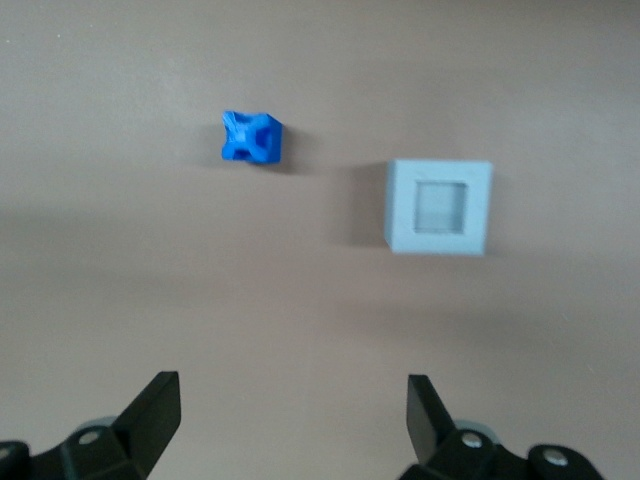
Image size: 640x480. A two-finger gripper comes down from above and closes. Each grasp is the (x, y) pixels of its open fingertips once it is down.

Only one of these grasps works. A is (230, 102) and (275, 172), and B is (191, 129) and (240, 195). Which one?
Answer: A

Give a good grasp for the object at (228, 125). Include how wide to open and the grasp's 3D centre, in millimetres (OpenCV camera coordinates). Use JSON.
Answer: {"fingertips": [[216, 141], [288, 133]], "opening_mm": 74, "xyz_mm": [-73, -105, 390]}

